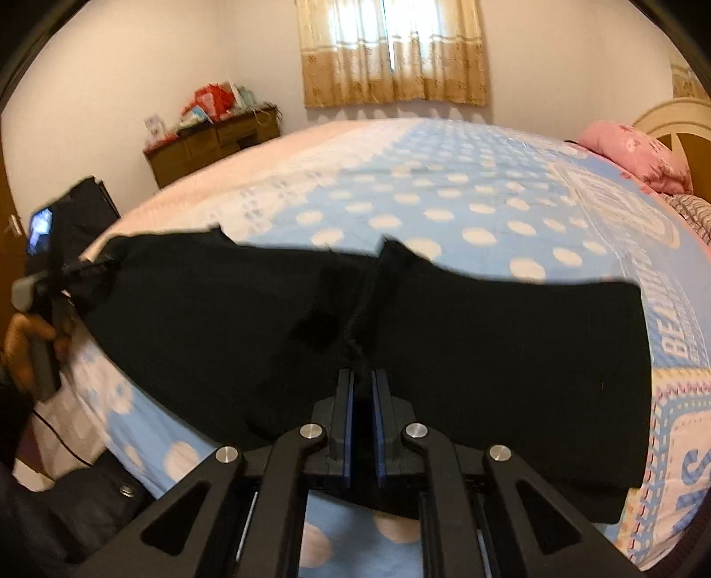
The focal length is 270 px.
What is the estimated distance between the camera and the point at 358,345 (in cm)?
14.4

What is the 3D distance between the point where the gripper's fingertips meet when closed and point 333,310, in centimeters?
5.1

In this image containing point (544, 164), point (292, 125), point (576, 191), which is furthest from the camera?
point (292, 125)

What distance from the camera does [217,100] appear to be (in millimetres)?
1683

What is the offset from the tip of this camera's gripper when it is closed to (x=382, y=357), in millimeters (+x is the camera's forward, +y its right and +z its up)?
(9, 12, 10)

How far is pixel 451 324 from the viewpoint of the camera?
0.145 meters

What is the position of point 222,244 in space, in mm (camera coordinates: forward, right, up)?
(241, -133, 60)

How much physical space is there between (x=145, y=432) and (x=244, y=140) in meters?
2.602

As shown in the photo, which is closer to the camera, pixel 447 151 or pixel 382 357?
pixel 382 357

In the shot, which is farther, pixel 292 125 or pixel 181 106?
pixel 292 125

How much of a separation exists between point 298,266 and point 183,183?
642 mm

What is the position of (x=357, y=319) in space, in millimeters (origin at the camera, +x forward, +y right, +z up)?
(153, 0, -8)

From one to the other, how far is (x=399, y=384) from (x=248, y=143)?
8.606 ft

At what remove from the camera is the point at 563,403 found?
0.103 meters

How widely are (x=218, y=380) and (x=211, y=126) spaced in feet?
7.090

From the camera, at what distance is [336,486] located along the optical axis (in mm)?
62

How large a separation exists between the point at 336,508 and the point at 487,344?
0.113 m

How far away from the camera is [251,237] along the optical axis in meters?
0.274

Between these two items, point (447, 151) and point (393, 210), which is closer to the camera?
point (393, 210)

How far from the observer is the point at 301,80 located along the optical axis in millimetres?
1820

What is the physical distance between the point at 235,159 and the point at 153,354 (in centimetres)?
76.9

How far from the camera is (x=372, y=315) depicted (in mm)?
155

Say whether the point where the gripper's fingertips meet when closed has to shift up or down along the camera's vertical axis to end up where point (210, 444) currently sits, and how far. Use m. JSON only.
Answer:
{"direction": "down", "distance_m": 0.041}

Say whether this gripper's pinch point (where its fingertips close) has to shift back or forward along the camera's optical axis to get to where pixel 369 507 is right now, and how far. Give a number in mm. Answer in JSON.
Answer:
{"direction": "back", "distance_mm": 37}

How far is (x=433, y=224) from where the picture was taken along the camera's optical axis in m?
0.250

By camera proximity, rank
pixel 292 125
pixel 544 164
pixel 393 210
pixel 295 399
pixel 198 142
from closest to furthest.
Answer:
pixel 295 399 → pixel 393 210 → pixel 544 164 → pixel 198 142 → pixel 292 125

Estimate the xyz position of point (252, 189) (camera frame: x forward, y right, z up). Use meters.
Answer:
(0.414, -0.179, 0.199)
